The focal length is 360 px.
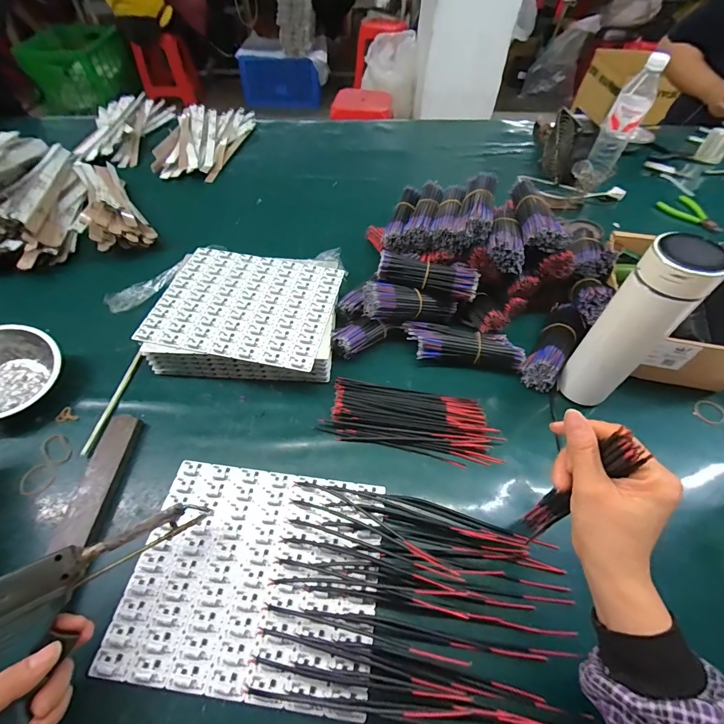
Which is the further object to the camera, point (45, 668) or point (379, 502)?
point (379, 502)

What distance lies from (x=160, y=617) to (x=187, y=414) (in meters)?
0.219

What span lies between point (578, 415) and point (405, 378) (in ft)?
0.827

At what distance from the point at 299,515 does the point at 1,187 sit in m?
0.724

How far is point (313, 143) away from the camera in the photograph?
2.789 ft

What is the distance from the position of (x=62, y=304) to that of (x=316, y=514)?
1.925 feet

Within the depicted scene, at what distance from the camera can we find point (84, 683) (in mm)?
309

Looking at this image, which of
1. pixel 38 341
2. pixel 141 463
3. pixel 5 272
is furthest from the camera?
pixel 5 272

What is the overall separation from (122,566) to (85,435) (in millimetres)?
171

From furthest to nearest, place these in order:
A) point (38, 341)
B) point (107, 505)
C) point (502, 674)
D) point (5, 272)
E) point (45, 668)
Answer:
point (5, 272) → point (38, 341) → point (107, 505) → point (502, 674) → point (45, 668)

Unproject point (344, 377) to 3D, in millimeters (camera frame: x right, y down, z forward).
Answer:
(-24, 22, 509)

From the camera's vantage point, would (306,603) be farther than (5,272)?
No

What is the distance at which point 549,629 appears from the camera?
341 millimetres

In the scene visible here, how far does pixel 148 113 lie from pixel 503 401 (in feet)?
3.520

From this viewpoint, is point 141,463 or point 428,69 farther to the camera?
point 428,69

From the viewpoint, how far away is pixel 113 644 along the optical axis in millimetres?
327

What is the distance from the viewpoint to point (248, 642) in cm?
33.2

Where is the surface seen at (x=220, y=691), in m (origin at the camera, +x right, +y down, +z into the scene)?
(-0.121, 0.282, 0.309)

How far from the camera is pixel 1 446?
1.423ft

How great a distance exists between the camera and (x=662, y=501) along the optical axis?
24.8cm

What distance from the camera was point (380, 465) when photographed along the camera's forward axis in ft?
1.439

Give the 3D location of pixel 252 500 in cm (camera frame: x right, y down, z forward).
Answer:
(-12.3, 15.6, 40.8)

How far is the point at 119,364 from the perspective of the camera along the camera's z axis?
49.3 cm
